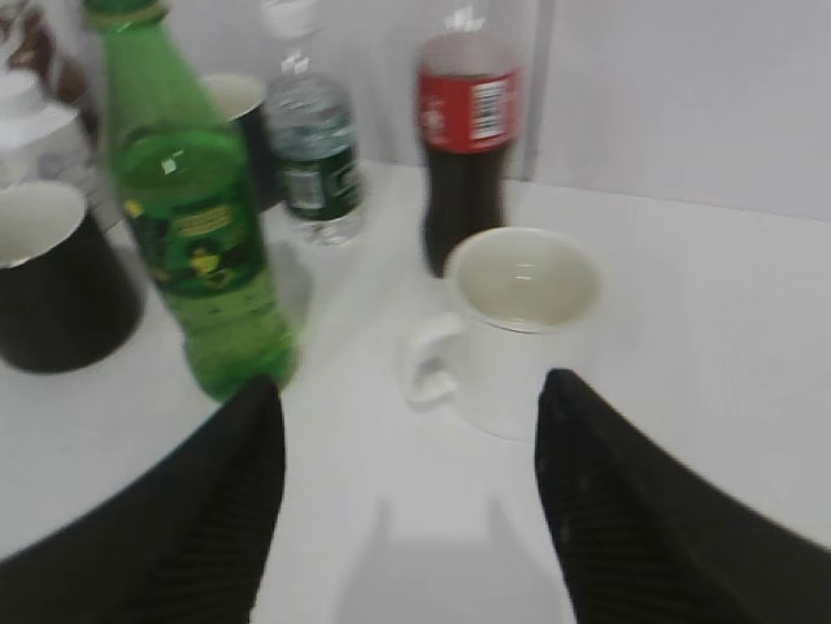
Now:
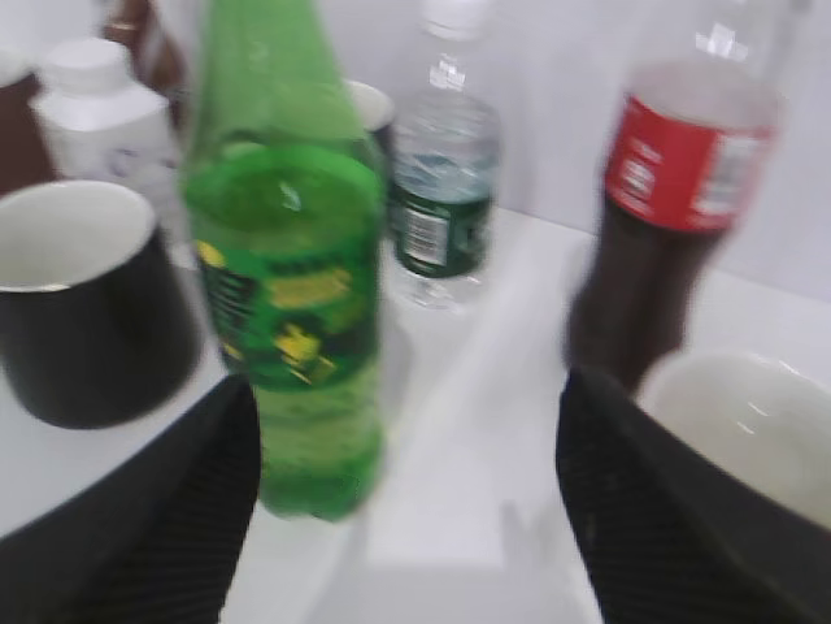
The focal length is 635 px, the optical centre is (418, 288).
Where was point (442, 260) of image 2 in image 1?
[321, 204]
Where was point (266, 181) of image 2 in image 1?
[162, 155]
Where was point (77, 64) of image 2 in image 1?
[0, 94]
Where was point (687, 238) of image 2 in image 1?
[477, 158]
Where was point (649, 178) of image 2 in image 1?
[441, 119]
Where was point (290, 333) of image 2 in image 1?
[197, 254]
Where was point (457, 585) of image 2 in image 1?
[354, 420]
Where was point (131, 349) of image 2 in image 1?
[89, 303]
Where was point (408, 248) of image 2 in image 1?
[295, 202]
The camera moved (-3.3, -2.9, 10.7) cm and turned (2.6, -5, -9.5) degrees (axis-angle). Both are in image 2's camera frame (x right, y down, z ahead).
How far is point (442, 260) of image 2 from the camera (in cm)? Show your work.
Same point in image 1: (321, 204)
Lens distortion: small
Without the rotation = (321, 204) rotated by (-2.6, 5, 9.5) degrees = (390, 224)
Parallax in x = 390 − 442 = -52 px
Pixels from centre = 390 − 418 = -28 px
Depth = (focal length × move right − pixels from centre × move ahead) ÷ parallax = (635 × (-3.3) − (-28) × 10.7) ÷ (-52) = (-2095.5 − (-299.6)) ÷ (-52) = -1795.9 ÷ (-52) = 34.5 cm
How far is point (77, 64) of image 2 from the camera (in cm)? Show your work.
Same point in image 1: (0, 94)
Lens distortion: small
Without the rotation = (0, 94) rotated by (-2.6, 5, 9.5) degrees = (113, 76)
Parallax in x = 113 − 77 = 36 px
Pixels from centre = 113 − 418 = -305 px
Depth = (focal length × move right − pixels from centre × move ahead) ÷ parallax = (635 × (-3.3) − (-305) × 10.7) ÷ 36 = (-2095.5 − (-3263.5)) ÷ 36 = 1168 ÷ 36 = 32.4 cm
